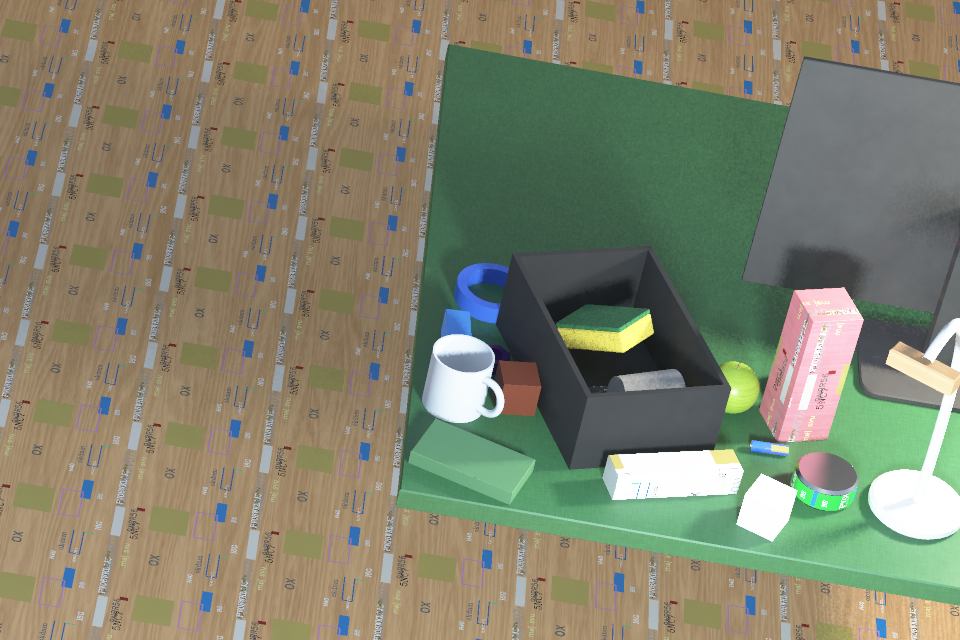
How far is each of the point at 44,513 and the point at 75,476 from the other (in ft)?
0.341

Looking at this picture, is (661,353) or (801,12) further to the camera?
(801,12)

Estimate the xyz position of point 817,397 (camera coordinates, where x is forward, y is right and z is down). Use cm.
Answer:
(509.6, 44.1, 10.1)

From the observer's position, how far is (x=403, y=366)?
20.835 feet

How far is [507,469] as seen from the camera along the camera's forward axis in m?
4.949

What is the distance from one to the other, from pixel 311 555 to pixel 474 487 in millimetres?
1048

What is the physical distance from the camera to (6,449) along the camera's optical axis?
6.006m

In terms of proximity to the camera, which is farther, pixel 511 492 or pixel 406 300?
pixel 406 300

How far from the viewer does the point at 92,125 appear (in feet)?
22.059

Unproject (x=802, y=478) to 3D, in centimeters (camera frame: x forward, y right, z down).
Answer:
(502.4, 41.5, 20.4)

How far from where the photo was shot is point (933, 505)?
198.99 inches

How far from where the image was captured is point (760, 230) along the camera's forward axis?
203.94 inches

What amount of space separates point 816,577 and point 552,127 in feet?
3.109

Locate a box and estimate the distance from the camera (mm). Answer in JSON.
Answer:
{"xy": [672, 474], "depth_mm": 4972}

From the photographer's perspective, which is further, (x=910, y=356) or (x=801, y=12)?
(x=801, y=12)

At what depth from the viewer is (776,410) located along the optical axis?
16.810 ft

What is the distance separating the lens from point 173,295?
6388 mm

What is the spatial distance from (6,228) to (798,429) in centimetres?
181.3
